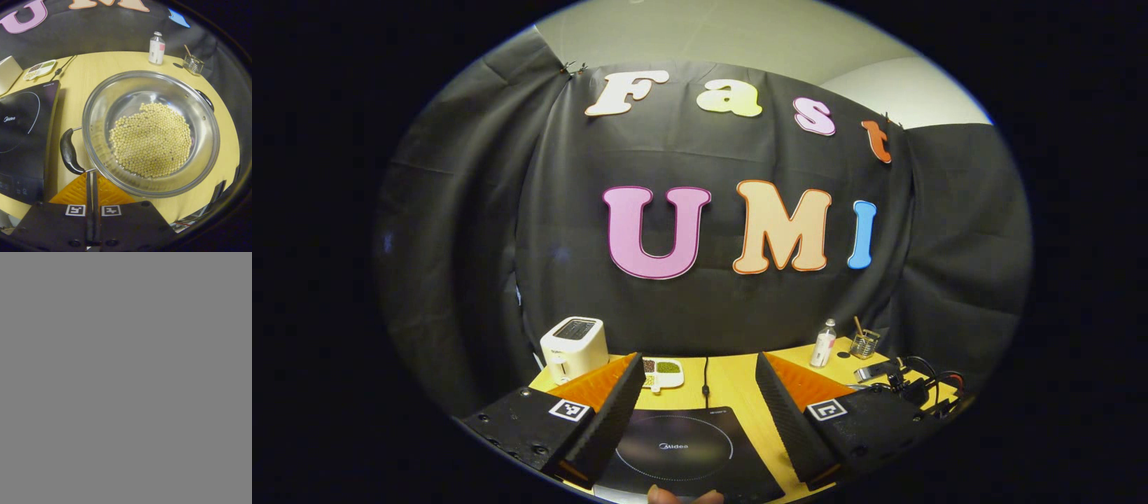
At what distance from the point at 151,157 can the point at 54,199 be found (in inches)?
7.19

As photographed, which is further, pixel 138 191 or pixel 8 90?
pixel 8 90

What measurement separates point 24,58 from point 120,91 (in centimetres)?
56.6

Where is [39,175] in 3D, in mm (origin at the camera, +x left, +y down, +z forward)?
(130, 92, 123)

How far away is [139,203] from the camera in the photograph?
0.228 ft

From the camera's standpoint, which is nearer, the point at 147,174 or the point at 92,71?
the point at 147,174

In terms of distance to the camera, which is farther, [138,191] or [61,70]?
[61,70]

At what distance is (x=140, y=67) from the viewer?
38.7cm

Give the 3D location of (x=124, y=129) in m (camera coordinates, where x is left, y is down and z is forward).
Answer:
(0.003, 0.008, 0.232)

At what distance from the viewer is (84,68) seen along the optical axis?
362mm

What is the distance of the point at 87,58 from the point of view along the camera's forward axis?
41.2cm

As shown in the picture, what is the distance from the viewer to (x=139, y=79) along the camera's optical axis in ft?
0.777

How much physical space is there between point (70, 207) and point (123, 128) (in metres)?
0.193

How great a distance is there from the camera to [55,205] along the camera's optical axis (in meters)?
0.051

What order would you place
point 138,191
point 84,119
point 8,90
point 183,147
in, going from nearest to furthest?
point 138,191
point 84,119
point 183,147
point 8,90

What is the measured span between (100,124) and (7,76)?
514 millimetres

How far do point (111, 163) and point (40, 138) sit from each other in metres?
0.138

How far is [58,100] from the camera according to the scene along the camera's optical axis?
26.9cm

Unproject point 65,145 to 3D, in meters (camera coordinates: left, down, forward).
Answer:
(0.087, 0.033, 0.145)

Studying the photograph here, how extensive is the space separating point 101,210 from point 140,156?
15.6 cm

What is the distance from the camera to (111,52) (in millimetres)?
455

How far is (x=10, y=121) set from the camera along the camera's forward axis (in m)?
0.155

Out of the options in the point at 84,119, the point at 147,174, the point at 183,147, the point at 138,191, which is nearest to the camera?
the point at 138,191
